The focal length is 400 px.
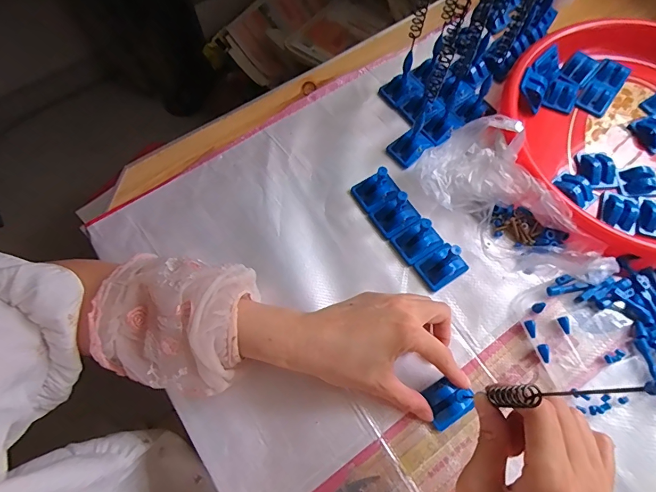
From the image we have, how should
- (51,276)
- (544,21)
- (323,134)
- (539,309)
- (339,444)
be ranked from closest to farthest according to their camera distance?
(51,276), (339,444), (539,309), (323,134), (544,21)

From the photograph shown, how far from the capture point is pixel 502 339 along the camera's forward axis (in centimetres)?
37.3

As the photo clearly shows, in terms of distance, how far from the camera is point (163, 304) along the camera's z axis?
30.3 cm

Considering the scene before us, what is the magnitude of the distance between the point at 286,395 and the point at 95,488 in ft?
0.524

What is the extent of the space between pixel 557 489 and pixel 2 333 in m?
0.361

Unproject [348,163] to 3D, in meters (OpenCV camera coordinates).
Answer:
(0.023, -0.091, 0.443)

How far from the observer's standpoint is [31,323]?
304 millimetres

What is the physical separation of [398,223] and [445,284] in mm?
75

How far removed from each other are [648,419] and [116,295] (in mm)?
455

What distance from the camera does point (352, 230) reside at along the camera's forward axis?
412 millimetres

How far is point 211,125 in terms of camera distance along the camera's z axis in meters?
0.460

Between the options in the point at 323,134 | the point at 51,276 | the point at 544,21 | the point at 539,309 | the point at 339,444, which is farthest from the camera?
the point at 544,21

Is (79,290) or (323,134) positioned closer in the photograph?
(79,290)

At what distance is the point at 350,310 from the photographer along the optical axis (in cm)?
32.9

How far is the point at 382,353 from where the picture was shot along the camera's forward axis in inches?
12.14

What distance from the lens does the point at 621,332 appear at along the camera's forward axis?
37.4cm

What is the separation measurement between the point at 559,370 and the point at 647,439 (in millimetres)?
83

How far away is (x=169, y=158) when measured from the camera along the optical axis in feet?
1.467

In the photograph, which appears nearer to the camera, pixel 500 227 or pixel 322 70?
pixel 500 227

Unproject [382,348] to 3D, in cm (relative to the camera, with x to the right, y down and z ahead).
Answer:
(4.2, 7.8, 30.8)

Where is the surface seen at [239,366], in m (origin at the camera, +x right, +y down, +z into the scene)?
(-0.077, 0.105, 0.350)

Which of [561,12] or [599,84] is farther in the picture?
[561,12]

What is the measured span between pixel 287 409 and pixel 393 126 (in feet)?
1.052
